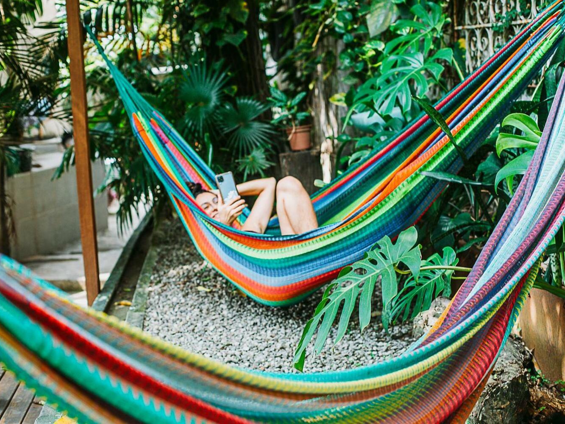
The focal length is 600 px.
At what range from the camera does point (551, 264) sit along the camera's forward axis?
6.09 ft

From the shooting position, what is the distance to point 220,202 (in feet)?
8.71

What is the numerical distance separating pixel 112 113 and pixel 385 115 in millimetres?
2066

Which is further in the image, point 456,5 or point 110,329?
point 456,5

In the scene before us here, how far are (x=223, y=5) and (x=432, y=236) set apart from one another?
95.3 inches

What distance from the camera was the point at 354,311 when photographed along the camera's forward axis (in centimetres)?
255

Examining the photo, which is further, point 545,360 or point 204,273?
point 204,273

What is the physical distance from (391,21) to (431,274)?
185 cm

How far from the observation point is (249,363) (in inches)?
83.5

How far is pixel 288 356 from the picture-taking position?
2.16m

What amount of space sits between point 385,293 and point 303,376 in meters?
0.59

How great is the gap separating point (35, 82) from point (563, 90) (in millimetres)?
2690

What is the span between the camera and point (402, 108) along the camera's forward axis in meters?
2.35

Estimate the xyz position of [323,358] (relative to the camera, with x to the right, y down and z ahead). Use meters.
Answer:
(0.14, 0.51, 2.09)

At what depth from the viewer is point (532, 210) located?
4.41ft

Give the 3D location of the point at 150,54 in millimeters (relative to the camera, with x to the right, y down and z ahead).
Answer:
(-1010, -1200, 4591)

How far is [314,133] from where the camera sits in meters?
4.64

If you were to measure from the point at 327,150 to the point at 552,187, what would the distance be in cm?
300

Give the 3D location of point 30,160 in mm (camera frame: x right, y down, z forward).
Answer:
(-2243, -458, 5365)

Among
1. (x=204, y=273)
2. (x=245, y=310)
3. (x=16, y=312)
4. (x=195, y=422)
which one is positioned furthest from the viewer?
(x=204, y=273)

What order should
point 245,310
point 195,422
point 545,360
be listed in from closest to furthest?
point 195,422 → point 545,360 → point 245,310

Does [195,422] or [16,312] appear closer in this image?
[16,312]

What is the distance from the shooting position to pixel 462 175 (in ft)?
7.33
